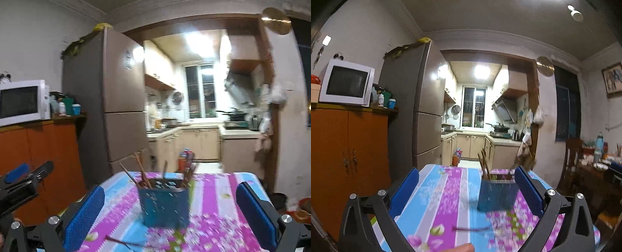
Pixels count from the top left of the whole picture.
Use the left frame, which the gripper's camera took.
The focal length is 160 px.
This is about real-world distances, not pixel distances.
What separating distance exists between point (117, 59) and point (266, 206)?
51.93 inches

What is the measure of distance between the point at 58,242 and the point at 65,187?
3.753ft

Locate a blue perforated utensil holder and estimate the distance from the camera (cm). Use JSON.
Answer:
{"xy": [166, 203], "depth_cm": 39.1}

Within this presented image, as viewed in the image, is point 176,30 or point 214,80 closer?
point 176,30

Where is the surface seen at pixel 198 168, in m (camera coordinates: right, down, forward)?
(0.834, 0.818, 2.954)

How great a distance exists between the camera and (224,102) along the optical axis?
3445mm

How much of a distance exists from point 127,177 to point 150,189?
501 millimetres

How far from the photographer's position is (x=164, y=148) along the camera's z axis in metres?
2.272

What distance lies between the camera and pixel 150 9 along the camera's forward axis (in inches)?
63.23

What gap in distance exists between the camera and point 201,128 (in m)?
3.219

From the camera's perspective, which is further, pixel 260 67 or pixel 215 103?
pixel 215 103

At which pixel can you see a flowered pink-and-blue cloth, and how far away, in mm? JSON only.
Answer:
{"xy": [216, 229], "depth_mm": 359}

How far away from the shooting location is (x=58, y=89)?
1.324 metres

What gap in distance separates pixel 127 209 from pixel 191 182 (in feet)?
1.095

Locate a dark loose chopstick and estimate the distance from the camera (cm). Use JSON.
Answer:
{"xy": [125, 242], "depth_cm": 35.0}

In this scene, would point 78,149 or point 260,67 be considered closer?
point 78,149

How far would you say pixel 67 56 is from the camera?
51.03 inches

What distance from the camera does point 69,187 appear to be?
3.209 ft

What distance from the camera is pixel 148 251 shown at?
1.030ft

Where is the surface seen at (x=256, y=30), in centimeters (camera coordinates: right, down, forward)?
(109.8, -113.8, 131.0)
